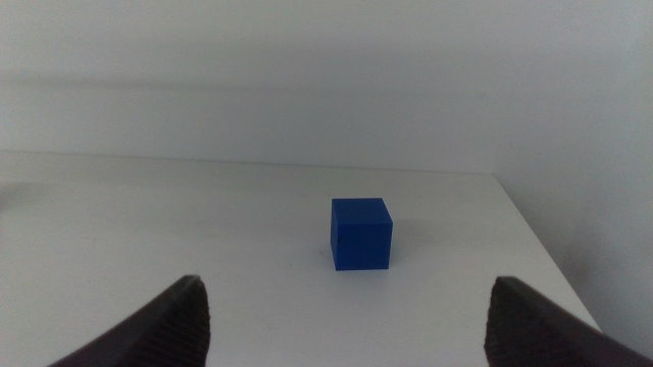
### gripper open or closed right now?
The gripper is open, with its two dark fingers spread wide apart.

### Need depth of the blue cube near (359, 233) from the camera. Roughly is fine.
41 cm

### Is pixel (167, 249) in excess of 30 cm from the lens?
yes

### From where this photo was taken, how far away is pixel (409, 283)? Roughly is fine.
42 cm

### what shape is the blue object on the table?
a cube

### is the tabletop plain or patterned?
plain

